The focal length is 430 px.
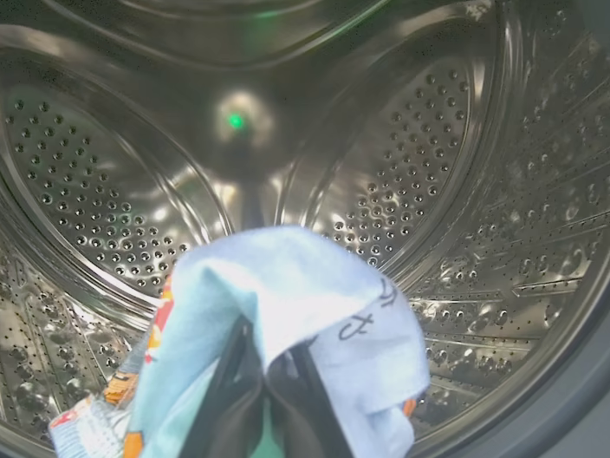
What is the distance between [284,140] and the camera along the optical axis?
1.328ft

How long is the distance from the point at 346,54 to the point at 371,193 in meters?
0.138

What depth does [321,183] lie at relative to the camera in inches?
17.01

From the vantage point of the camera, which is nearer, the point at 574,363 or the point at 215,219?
the point at 574,363

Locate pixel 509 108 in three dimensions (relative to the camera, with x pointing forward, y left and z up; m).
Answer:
(0.401, -0.184, 0.108)

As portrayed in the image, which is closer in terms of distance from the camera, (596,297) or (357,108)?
(596,297)

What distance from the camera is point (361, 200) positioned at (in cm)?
45.3

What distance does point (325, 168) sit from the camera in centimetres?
42.7

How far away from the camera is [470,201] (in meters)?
0.448

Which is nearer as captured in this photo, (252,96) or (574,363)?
(574,363)

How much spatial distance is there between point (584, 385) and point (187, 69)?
35.4cm

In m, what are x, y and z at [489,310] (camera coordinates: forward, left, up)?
(0.384, -0.161, -0.072)

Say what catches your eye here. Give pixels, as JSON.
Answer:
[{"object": "light blue garment", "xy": [291, 288]}]

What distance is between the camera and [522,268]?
1.220ft

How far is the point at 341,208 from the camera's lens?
452mm

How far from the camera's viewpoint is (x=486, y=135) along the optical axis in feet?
1.409

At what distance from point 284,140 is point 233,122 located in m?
0.050

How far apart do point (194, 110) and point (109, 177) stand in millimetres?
108
